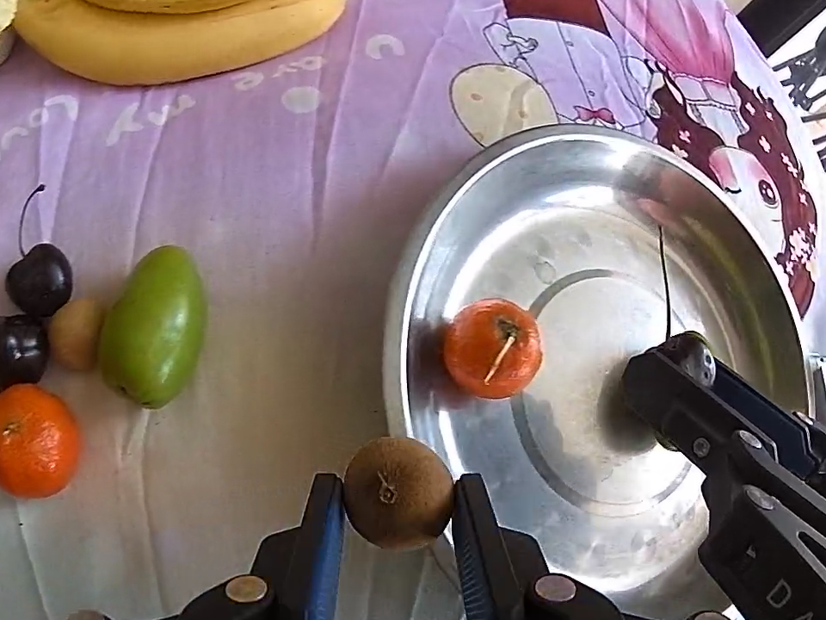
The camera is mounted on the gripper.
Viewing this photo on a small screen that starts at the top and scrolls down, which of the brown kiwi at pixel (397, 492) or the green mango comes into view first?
The green mango
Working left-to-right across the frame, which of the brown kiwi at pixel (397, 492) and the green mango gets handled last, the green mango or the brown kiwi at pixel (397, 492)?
The brown kiwi
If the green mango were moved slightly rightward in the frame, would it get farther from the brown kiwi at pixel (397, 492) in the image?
No
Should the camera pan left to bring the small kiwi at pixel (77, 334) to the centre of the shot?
Yes
